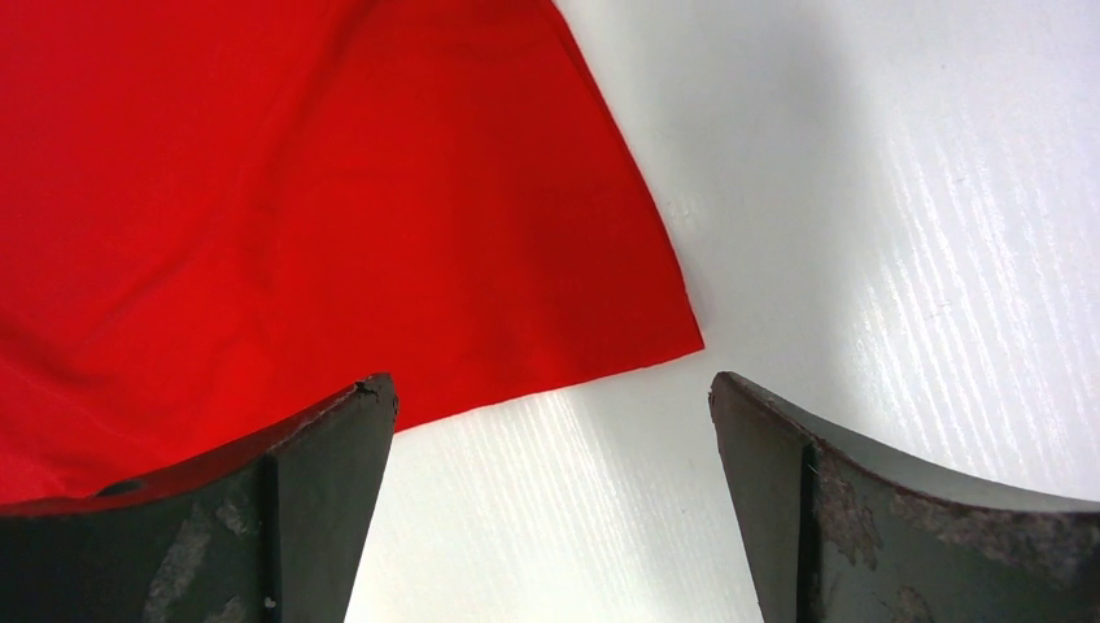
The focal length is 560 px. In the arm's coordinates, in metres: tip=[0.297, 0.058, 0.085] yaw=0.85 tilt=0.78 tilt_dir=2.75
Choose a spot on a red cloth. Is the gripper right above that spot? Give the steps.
Red cloth: pixel (326, 200)
Spot straight below the gripper: (616, 334)
Offset right in the picture ≈ -0.135 m
Offset up in the picture ≈ 0.056 m
Picture right, in the arm's axes = (cos(yaw), sin(yaw)) = (cos(0.85), sin(0.85)) = (0.660, 0.751)
Picture up, in the arm's axes = (-sin(yaw), cos(yaw)) = (-0.751, 0.660)
Move = offset right · picture right + offset up · picture up = -0.135 · (0.660, 0.751) + 0.056 · (-0.751, 0.660) = (-0.131, -0.064) m
Target = tip + move = (0.297, 0.058) + (-0.131, -0.064) = (0.166, -0.006) m
Length of the move = √((-0.131)² + (-0.064)²) = 0.146 m
Lined up (within 0.02 m)? 0.146 ≥ 0.02, so no
